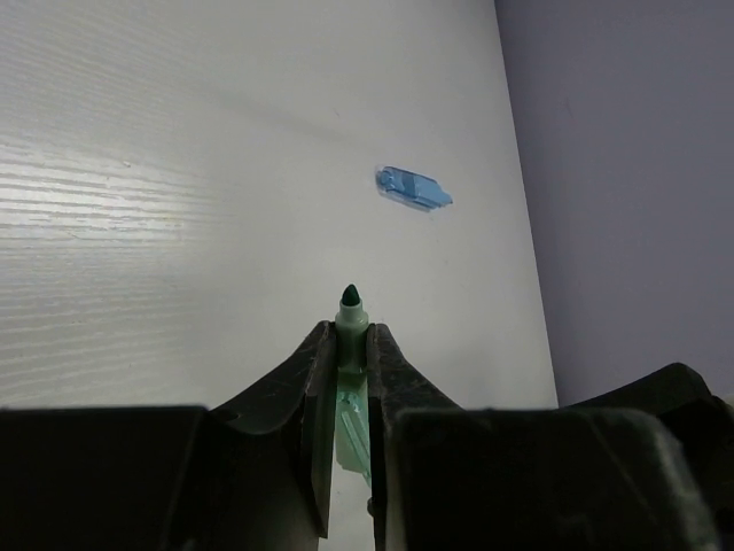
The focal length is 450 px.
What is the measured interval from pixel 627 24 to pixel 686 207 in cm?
28.0

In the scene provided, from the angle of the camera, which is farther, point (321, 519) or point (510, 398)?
point (510, 398)

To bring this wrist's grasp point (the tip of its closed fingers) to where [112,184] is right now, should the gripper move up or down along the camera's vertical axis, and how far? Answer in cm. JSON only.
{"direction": "up", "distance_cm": 5.8}

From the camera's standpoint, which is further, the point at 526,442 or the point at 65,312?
the point at 65,312

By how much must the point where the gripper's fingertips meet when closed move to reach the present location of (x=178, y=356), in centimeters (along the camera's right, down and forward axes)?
(-8.2, 1.8, 5.5)

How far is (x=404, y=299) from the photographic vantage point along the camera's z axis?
36.4 centimetres

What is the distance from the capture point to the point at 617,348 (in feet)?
2.172

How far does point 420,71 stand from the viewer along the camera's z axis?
45.0 centimetres

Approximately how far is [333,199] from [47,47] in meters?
0.172

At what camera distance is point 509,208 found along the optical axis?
60.5 centimetres

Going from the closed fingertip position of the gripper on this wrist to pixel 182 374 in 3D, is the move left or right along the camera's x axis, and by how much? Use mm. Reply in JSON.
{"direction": "left", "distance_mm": 80}

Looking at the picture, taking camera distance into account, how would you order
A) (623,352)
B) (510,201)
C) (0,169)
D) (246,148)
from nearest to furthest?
(0,169), (246,148), (510,201), (623,352)

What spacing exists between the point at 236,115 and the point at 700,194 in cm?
62.5

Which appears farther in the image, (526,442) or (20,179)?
(20,179)

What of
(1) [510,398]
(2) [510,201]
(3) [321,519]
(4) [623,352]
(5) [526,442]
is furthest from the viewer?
(4) [623,352]

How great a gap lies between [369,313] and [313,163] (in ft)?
0.365

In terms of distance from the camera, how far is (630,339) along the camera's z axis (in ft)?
2.137

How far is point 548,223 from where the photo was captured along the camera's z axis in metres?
0.717

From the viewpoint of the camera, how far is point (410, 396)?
0.084 metres

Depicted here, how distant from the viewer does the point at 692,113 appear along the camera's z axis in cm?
60.1

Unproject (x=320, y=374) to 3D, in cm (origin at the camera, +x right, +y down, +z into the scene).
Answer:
(-1.1, 2.1, 10.1)

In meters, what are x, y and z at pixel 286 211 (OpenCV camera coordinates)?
(-0.051, -0.043, 0.273)

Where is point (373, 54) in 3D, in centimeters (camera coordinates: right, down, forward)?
(0.3, -19.5, 38.3)

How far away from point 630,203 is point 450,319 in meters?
0.407

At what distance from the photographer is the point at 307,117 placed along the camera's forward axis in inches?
11.91

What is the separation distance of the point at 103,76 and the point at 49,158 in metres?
0.048

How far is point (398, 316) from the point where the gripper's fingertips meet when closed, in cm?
20.7
